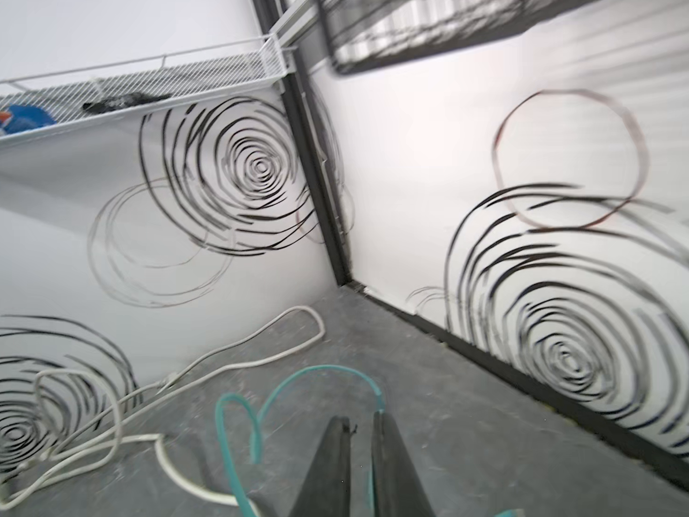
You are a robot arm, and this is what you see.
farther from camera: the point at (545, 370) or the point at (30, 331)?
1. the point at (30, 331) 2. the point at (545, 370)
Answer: 1
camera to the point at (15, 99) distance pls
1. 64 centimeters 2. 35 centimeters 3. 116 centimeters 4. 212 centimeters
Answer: 2
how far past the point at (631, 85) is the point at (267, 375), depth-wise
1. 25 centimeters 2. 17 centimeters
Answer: 1
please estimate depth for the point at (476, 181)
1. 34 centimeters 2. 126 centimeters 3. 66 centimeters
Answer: 1
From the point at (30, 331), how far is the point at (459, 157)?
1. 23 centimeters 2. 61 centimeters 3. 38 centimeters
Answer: 2
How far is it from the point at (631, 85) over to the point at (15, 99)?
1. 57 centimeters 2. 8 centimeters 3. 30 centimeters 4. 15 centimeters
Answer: 1
